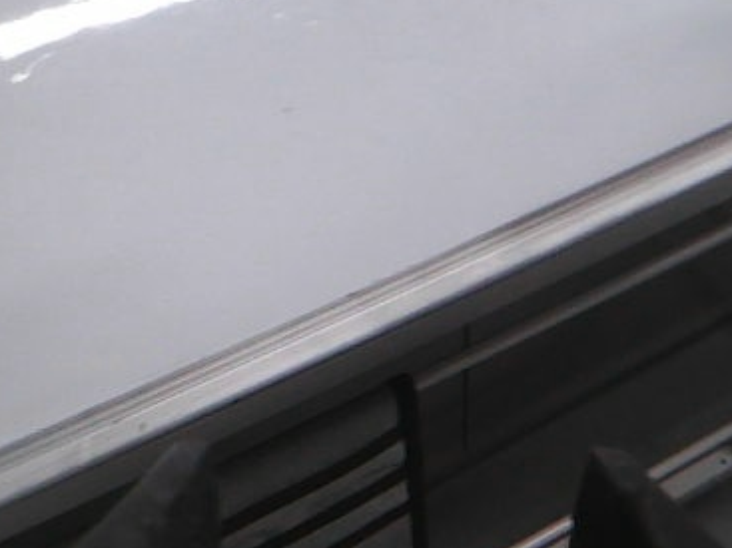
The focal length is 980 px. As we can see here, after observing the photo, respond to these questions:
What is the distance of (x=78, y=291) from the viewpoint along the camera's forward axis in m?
0.339

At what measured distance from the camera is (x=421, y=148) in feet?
1.235

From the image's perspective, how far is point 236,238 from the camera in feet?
1.169

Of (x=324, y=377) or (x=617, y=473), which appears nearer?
(x=617, y=473)

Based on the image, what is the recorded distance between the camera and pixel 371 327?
37.6 centimetres

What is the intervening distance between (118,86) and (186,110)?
0.078ft

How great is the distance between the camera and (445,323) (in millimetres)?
410

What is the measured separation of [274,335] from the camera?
368 mm

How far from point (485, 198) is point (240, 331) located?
4.35 inches

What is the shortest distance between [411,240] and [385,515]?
22.4 cm

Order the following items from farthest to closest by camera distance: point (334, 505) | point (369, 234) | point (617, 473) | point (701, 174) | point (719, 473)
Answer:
point (719, 473)
point (334, 505)
point (701, 174)
point (369, 234)
point (617, 473)

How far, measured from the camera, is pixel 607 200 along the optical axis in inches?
16.10

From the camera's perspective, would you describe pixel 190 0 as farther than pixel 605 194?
No

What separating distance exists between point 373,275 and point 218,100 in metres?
0.090

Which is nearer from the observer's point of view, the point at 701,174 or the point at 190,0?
the point at 190,0

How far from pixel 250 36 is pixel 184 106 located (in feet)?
0.111

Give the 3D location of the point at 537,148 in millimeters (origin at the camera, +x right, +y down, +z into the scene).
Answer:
(70, -51, 395)

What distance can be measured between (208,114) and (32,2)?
0.066 meters

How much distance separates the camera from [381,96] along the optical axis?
0.366 m

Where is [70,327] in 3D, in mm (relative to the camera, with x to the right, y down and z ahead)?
(-100, 18, 341)

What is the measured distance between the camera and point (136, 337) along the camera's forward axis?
35.0cm

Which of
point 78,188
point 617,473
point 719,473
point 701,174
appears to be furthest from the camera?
point 719,473

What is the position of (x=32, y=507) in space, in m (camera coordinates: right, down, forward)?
(-0.116, 0.081, 0.354)
